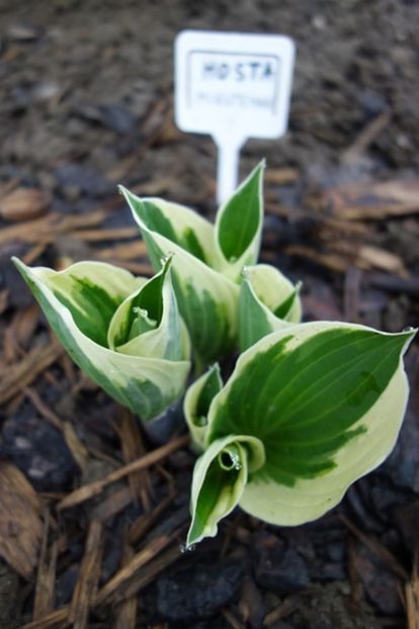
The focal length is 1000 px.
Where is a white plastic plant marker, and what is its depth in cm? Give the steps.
Pixel: (232, 91)
Edge pixels: (224, 200), (234, 32)
Size in the image = sqrt((234 - 224)**2 + (200 - 32)**2) = 168 px
Physical size ~ 8.0 cm
Depth = focal length * physical size / size in the image = 1000 * 8.0 / 168 = 47.6 cm
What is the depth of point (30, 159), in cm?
57.8
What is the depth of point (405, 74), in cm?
63.6
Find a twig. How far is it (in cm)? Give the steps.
Pixel: (121, 473)
Edge pixels: (58, 508), (188, 438)
Size in the image = sqrt((188 - 58)**2 + (508 - 438)**2) = 148 px
Physical size ~ 6.2 cm
Depth = focal length * physical size / size in the image = 1000 * 6.2 / 148 = 41.9 cm
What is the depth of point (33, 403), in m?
0.448
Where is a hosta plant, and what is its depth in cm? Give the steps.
Pixel: (273, 379)
Edge pixels: (15, 261), (367, 470)
Size in the image = sqrt((367 - 15)**2 + (470 - 261)**2) = 409 px
Physical size ~ 14.9 cm
Depth = focal length * physical size / size in the image = 1000 * 14.9 / 409 = 36.4 cm
